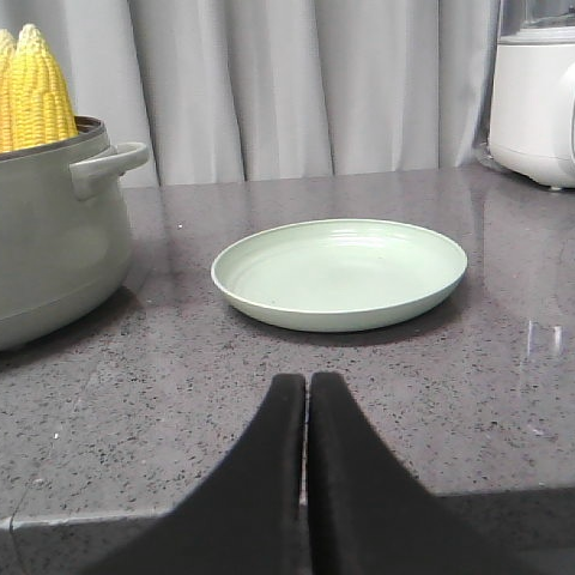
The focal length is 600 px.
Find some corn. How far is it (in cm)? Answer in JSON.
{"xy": [41, 108], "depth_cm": 45.9}
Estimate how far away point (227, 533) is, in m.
0.07
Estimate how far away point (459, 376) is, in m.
0.36
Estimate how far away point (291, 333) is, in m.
0.42
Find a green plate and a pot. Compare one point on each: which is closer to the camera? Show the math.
Green plate: at (324, 274), depth ≈ 49.5 cm
Pot: at (28, 228), depth ≈ 37.7 cm
Comparison: 37.7 < 49.5
Closer to the camera: pot
